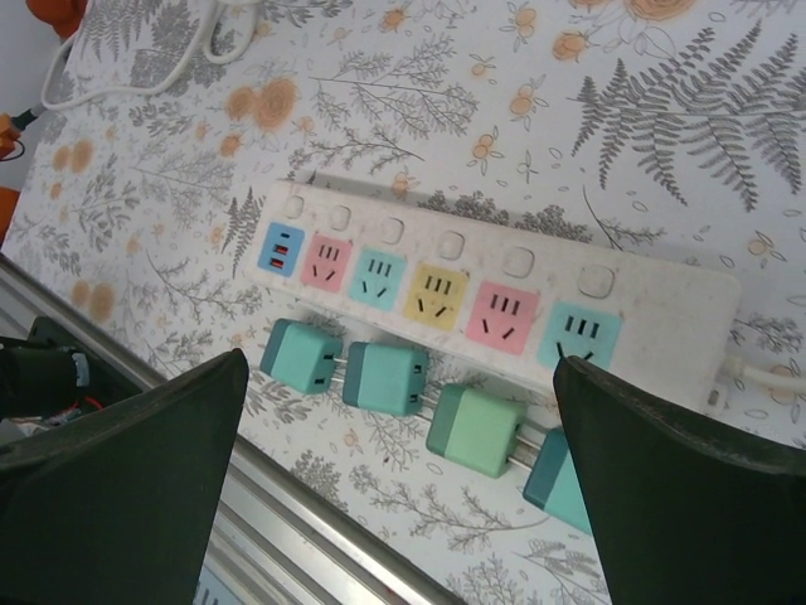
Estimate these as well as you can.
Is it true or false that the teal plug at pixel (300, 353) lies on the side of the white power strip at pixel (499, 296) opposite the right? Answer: true
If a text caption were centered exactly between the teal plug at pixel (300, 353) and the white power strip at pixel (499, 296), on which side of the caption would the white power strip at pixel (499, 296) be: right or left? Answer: right
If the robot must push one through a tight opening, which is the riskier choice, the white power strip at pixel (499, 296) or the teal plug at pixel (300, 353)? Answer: the white power strip
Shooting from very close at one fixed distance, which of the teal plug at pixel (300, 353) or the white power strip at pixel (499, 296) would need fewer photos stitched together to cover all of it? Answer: the teal plug
